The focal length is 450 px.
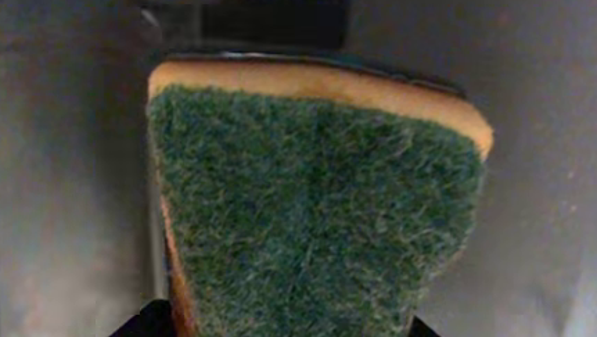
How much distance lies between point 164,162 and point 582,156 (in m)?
0.088

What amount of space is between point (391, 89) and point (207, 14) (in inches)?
1.52

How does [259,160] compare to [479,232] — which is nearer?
[259,160]

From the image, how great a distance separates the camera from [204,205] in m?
0.074

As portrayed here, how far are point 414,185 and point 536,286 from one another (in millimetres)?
58

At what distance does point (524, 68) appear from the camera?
9.3 centimetres

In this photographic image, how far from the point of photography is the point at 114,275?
3.91 inches

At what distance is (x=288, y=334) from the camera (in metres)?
0.078

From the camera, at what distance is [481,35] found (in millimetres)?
91

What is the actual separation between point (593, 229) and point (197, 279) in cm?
8.9

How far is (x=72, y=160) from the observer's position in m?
0.091

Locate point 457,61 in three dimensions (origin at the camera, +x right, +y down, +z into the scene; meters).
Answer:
(0.032, -0.022, 0.092)

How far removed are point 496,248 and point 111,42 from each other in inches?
3.70

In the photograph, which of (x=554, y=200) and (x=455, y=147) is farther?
(x=554, y=200)

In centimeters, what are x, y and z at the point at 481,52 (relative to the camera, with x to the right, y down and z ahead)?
(3.7, -2.3, 9.2)

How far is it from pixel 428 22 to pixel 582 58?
33 millimetres

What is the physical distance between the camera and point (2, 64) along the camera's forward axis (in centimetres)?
8.5

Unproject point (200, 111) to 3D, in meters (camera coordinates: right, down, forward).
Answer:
(-0.015, -0.009, 0.070)

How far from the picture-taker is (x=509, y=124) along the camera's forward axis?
0.096m

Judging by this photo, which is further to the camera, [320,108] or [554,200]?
[554,200]

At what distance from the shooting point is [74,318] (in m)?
0.102
